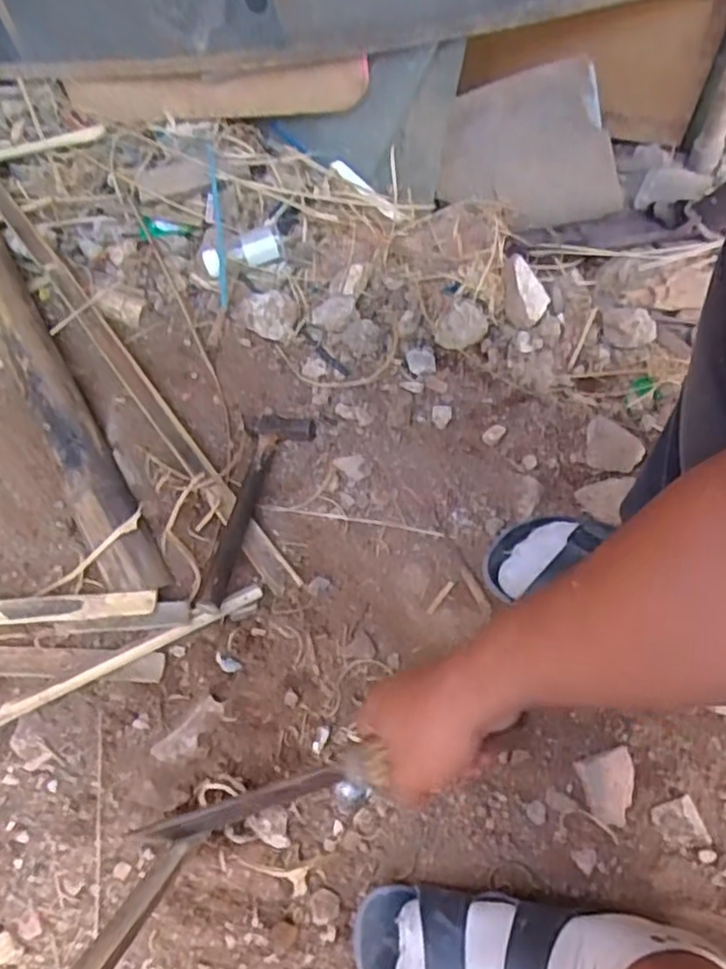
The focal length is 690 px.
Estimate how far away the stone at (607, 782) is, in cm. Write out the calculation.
Edges: (597, 753), (623, 827)
Real size: about 6.5 cm
Size in the image = sqrt((623 - 597)^2 + (827 - 753)^2) = 78 px
Depth = focal length * real size / size in the image = 690 * 6.5 / 78 = 57.5 cm
